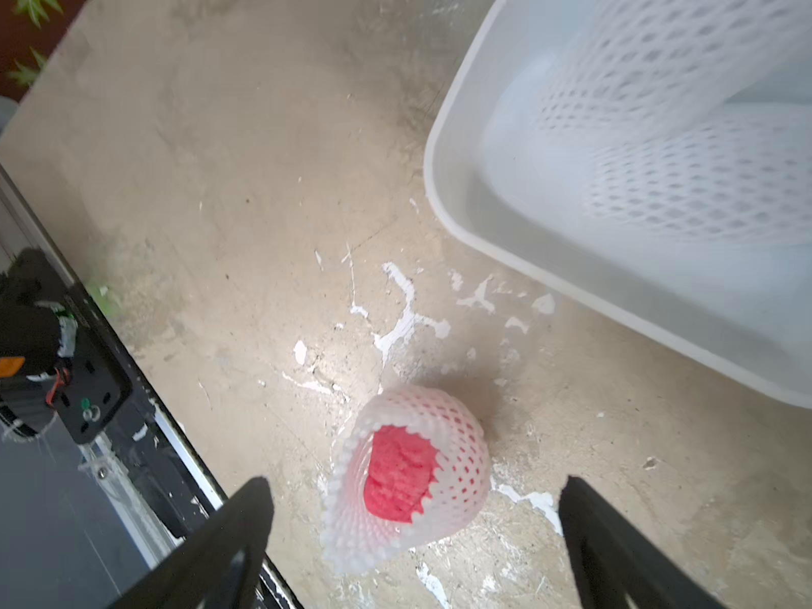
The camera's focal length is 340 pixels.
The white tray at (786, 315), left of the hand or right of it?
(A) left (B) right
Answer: B
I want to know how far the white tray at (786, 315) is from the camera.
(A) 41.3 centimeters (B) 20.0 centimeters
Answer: B
